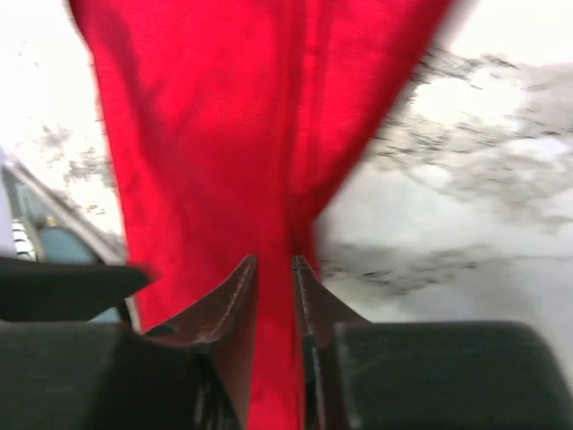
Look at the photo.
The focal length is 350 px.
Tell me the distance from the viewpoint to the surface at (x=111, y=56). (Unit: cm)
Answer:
~20.3 cm
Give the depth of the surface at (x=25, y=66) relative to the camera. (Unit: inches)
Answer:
~15.5 in
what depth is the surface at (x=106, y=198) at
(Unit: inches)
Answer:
~12.7 in
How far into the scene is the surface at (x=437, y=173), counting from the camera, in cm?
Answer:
~11.6 cm
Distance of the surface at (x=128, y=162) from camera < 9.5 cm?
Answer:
nope
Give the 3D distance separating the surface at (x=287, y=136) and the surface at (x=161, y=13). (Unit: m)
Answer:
~0.096 m
